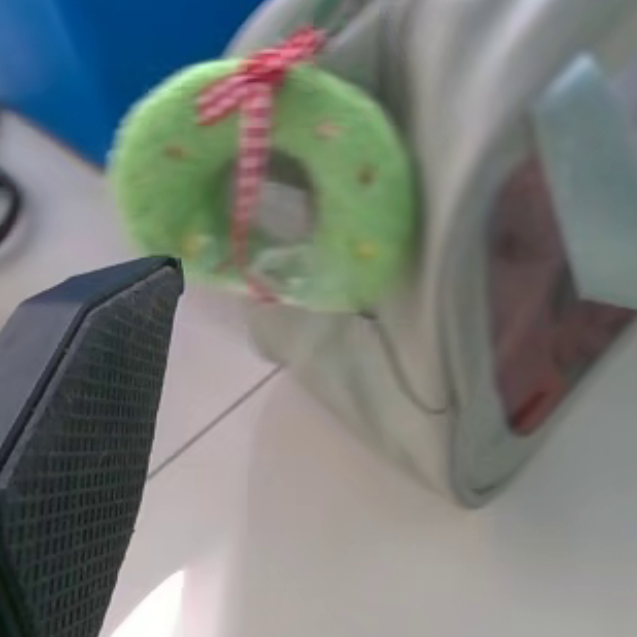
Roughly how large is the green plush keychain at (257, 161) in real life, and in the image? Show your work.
Real size ≈ 5.8 cm
Edge pixels: (223, 60), (306, 306)
Size in the image = √((306 − 223)² + (306 − 60)²) = 260 px
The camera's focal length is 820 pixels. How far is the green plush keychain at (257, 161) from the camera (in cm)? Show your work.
Depth = focal length × real size / size in the image = 820 × 5.8 / 260 = 18.3 cm
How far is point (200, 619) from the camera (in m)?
0.244
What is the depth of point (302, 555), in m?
0.254
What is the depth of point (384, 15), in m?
0.183
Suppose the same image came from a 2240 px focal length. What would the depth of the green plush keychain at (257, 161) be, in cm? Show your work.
Depth = focal length × real size / size in the image = 2240 × 5.8 / 260 = 50.0 cm
